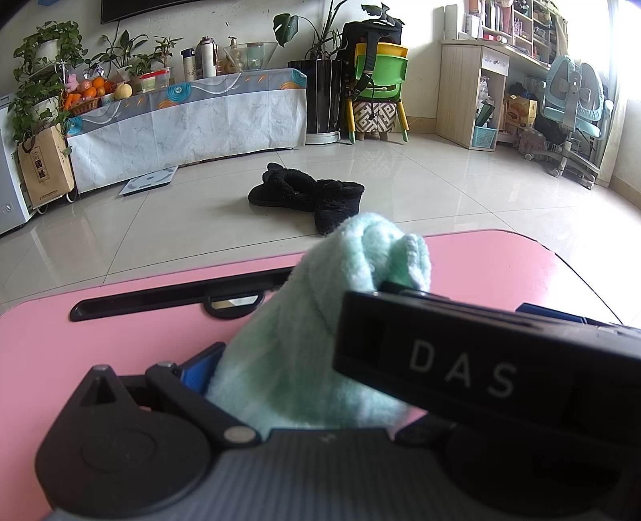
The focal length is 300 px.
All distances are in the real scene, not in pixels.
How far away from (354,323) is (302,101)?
4.789ft

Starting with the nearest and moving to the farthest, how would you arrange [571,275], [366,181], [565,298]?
[565,298], [571,275], [366,181]

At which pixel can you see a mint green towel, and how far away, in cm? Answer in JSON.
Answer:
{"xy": [305, 329], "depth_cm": 10.4}

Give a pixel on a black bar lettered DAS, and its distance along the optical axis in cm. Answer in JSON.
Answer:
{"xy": [461, 369], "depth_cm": 5.7}

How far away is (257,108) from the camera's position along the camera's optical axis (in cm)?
121.3

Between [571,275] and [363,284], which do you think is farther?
[571,275]

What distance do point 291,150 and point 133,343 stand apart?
4.514 feet

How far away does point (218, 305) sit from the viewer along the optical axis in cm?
18.6

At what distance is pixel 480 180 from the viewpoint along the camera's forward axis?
45.11 inches

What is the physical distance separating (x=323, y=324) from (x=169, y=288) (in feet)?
0.47

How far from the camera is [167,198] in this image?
97.1cm

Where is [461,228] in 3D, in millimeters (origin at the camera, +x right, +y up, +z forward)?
(386, 139, 801)

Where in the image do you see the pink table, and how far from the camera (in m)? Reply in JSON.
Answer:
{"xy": [501, 265], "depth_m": 0.218}

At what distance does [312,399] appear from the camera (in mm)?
97

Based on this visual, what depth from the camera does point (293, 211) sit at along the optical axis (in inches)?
33.70

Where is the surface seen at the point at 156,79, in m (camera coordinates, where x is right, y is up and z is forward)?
(-0.871, 0.996, 1.079)

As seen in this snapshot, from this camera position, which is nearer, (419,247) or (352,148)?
(419,247)

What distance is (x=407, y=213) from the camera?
2.830 ft

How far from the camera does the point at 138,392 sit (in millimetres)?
82

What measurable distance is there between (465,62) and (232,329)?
200.3 cm
